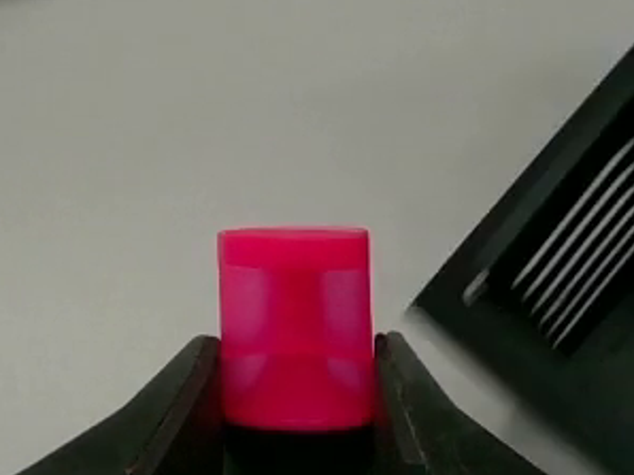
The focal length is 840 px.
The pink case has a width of 23 millimeters.
